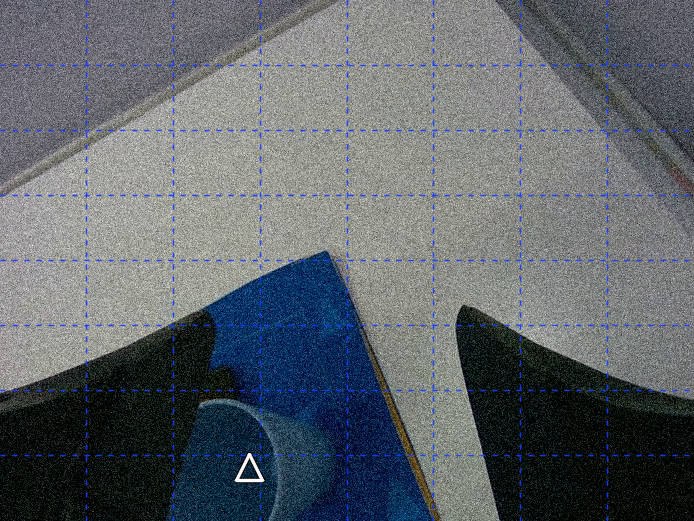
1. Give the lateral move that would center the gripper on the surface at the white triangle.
Left by 7 cm
